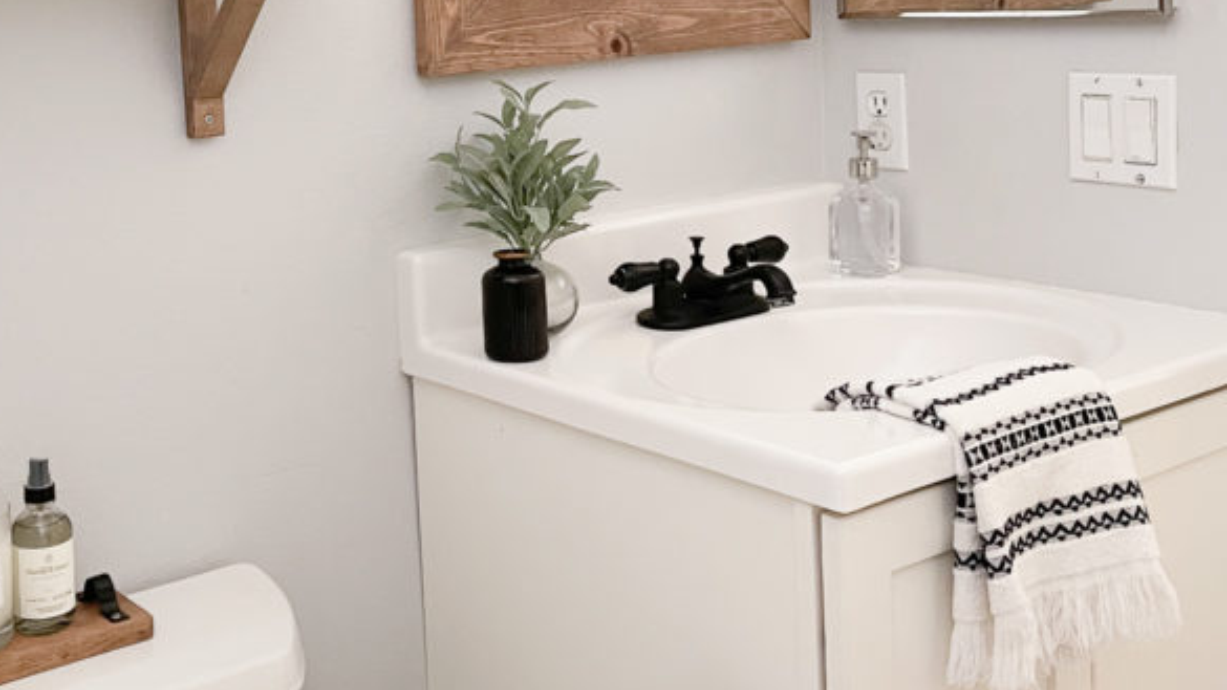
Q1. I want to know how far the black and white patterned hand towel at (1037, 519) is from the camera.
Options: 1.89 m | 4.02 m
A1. 1.89 m

